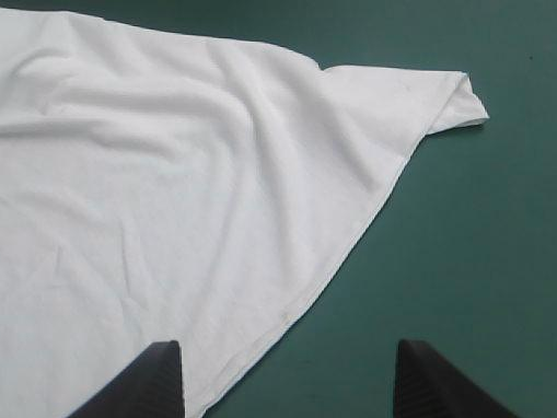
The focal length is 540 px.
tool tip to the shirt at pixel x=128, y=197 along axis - 29.1 cm
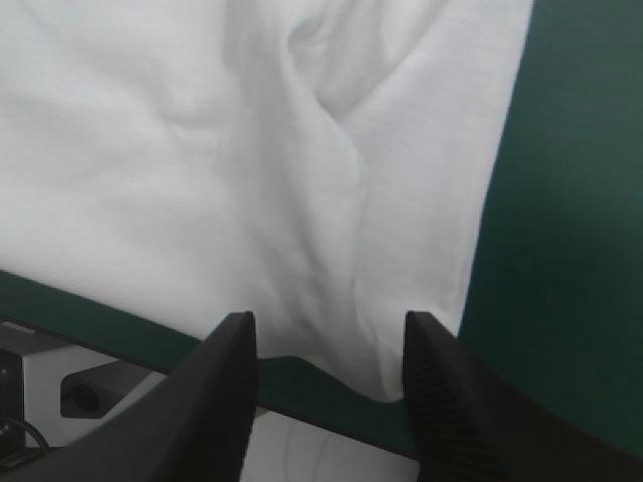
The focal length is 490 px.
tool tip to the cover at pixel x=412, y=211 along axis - 2.5 cm
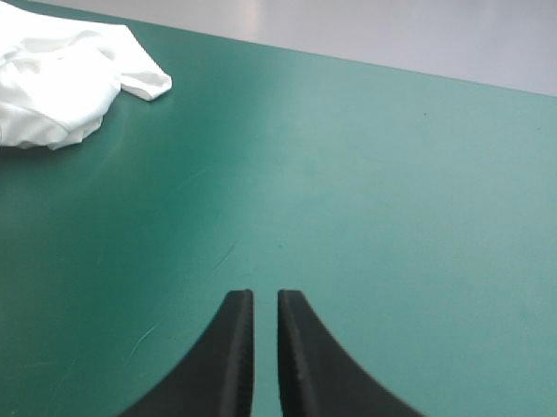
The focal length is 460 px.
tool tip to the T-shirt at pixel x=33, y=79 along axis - 29.0 cm
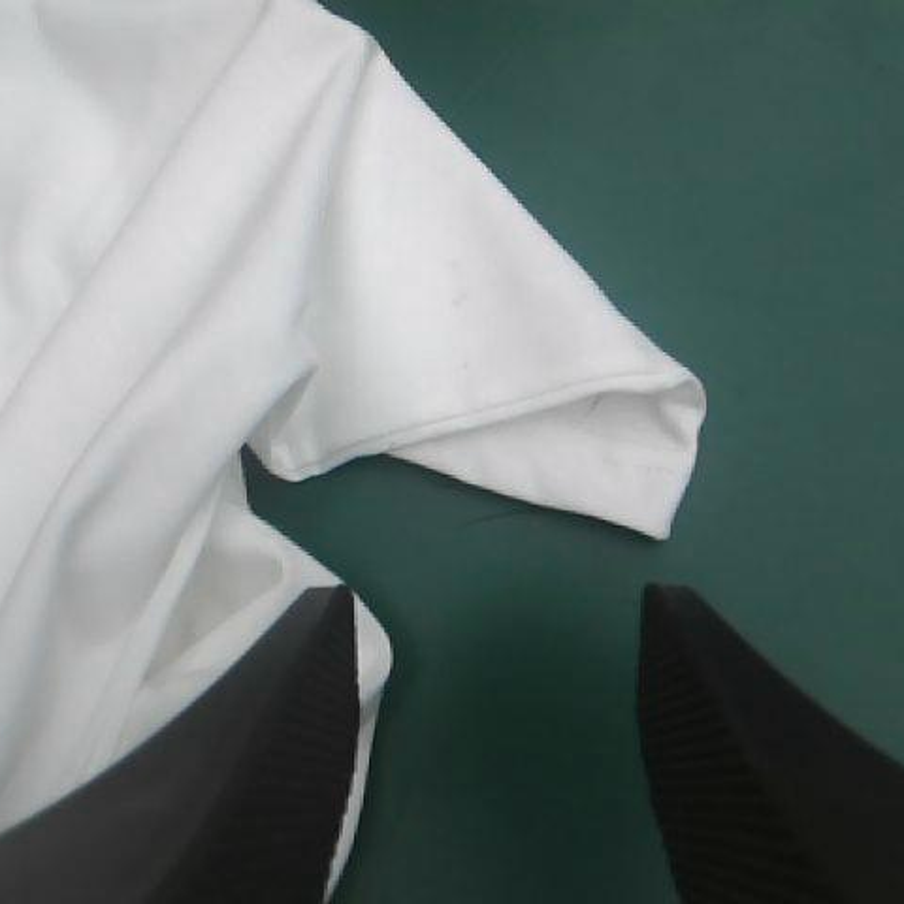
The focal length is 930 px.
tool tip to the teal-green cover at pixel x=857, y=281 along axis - 12.6 cm
